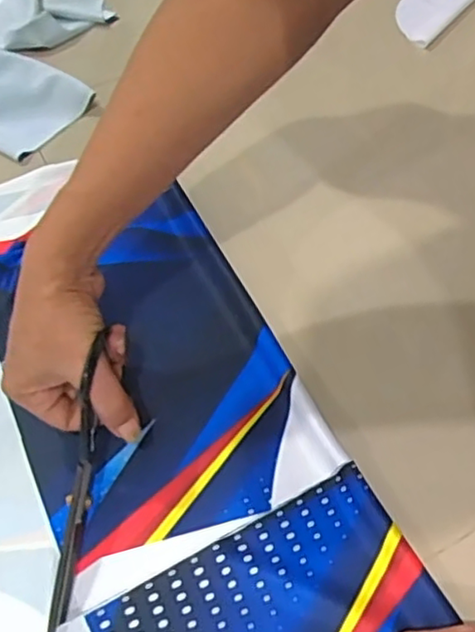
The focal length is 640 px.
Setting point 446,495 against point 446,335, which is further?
point 446,335

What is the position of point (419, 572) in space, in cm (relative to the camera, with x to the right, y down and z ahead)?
(12.3, 17.3, 43.4)

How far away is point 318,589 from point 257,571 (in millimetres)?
43

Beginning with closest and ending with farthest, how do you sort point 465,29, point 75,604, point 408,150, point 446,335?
point 75,604, point 446,335, point 408,150, point 465,29

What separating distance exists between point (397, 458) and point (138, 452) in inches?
7.79

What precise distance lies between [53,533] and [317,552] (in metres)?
0.189

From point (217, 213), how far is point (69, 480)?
0.277 metres

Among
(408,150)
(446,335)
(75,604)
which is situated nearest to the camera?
(75,604)

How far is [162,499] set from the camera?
1.562 ft

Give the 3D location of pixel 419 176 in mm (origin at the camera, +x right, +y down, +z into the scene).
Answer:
(185, -142, 643)

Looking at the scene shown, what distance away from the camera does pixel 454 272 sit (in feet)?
1.903

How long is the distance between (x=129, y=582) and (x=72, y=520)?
5.8 cm

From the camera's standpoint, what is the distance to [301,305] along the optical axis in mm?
565

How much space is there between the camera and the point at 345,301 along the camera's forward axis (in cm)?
56.8

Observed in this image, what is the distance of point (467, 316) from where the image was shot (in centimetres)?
55.5

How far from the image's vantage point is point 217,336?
549 mm

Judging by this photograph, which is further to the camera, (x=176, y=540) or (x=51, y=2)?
(x=51, y=2)

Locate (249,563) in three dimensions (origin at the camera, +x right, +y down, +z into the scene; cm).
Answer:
(0.9, 17.2, 44.9)

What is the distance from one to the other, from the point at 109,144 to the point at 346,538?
313 millimetres

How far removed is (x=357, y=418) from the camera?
507 millimetres

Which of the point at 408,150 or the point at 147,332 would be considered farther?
the point at 408,150

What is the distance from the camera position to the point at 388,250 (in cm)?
59.9

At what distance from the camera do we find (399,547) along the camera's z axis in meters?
0.444
